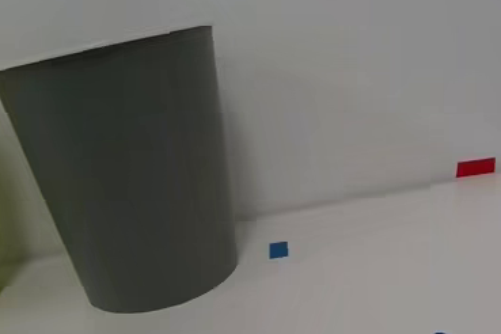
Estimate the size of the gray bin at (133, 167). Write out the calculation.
Real size ≈ 22.4 cm
Opposite edges: (100, 49), (159, 307)
Size in pixels = √((159 - 100)² + (307 - 49)²) = 265 px
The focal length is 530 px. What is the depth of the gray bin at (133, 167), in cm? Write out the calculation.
Distance from the camera = focal length · real size / size in pixels = 530 · 22.4 / 265 = 44.8 cm
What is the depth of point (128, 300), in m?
0.473
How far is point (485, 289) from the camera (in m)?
0.399
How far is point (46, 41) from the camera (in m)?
0.582
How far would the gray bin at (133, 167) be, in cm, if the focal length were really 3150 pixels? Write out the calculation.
Distance from the camera = focal length · real size / size in pixels = 3150 · 22.4 / 265 = 266.3 cm
